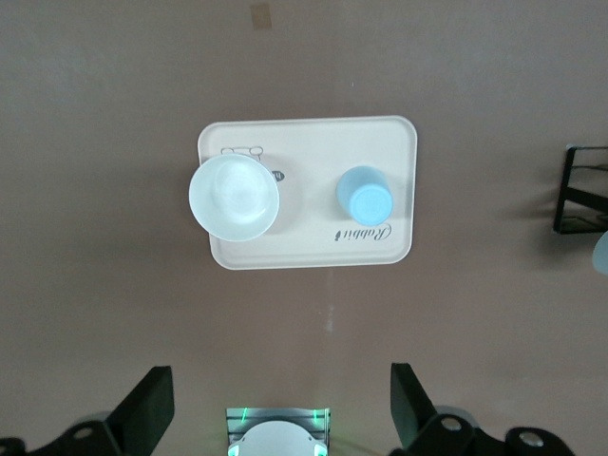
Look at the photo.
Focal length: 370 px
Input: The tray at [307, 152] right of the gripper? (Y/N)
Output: Y.
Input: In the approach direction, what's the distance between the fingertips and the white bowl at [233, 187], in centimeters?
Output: 36.7 cm.
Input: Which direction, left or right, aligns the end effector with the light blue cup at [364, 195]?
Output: Right.
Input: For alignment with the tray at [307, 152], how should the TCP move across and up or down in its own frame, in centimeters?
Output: 1.0 cm to the right, 14.3 cm up.
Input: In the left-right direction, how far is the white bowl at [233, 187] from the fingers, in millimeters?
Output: 95 mm to the left.
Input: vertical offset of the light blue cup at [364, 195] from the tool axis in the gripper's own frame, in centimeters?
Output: 8.2 cm up.
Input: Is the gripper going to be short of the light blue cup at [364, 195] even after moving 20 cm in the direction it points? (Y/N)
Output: Y.
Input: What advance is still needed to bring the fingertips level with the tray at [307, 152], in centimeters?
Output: 37.3 cm.
